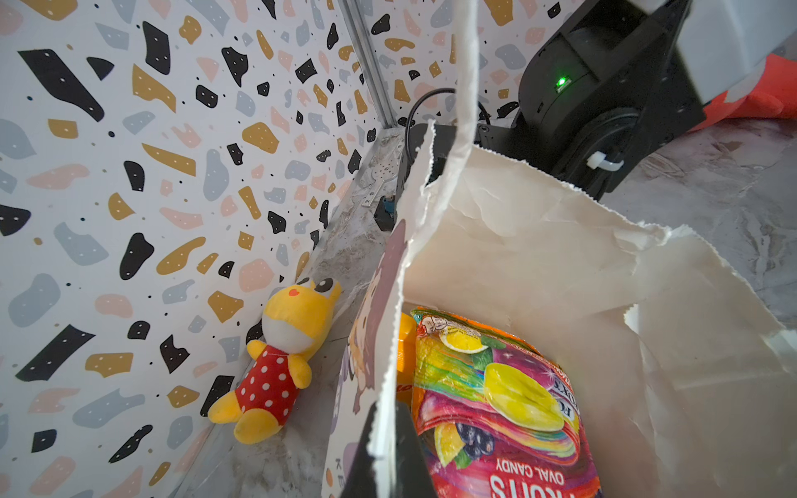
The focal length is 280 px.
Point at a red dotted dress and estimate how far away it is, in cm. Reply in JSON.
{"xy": [267, 389], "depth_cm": 33.7}
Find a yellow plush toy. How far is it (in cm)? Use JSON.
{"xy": [297, 313], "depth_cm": 35.7}
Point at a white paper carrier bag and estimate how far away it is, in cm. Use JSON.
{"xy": [627, 299], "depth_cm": 16.7}
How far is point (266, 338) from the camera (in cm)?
36.8
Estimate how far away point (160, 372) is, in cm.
35.7
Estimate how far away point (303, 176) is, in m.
0.524
